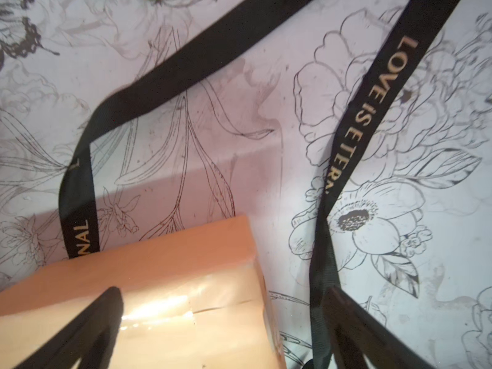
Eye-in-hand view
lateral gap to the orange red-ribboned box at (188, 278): Left 1.7 centimetres.
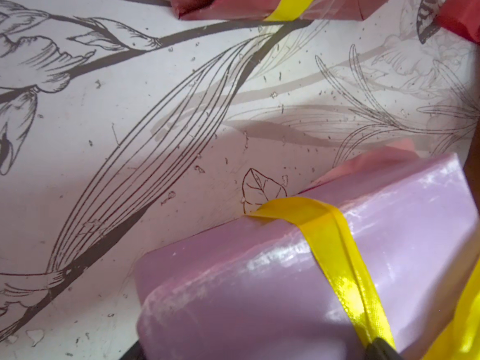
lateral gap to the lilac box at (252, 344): Left 0.3 centimetres.
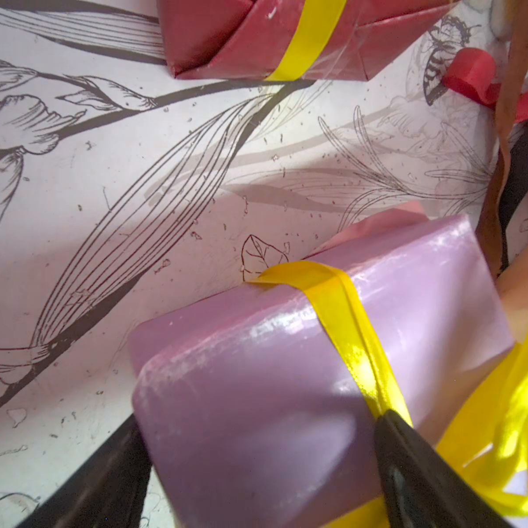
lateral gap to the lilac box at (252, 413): Left 0.4 centimetres.
